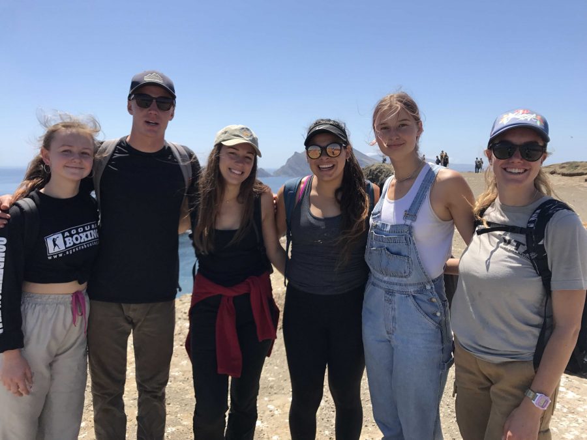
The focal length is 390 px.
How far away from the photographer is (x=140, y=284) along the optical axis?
131 inches

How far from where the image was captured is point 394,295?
2.75m

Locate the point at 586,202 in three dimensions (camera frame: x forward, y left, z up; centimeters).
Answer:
(1769, -1326, 80)

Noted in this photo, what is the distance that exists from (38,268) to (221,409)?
175 centimetres

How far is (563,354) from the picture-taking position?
2.14 m

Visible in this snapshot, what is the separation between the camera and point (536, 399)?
2.17 metres

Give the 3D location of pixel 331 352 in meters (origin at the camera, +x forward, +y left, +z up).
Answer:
(3.07, -0.30, -1.04)

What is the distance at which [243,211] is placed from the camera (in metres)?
3.33

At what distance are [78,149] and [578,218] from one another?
3383mm

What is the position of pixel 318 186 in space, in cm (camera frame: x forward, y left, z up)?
(329, -21, 29)

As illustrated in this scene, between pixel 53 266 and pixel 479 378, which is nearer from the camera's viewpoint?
pixel 479 378

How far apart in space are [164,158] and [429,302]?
2.53 meters

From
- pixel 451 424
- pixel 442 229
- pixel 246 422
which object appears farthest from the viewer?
pixel 451 424

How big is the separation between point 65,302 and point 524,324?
10.4ft

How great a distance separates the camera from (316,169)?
3174mm

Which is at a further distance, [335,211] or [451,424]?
[451,424]

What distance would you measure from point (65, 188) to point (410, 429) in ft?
10.2

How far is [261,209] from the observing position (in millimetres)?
3389

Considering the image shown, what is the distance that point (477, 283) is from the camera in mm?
2383

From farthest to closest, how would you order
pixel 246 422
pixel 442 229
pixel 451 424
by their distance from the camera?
pixel 451 424
pixel 246 422
pixel 442 229

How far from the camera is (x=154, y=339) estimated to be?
3.48 meters

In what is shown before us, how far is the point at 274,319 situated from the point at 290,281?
404 millimetres

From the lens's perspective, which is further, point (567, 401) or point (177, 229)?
point (567, 401)
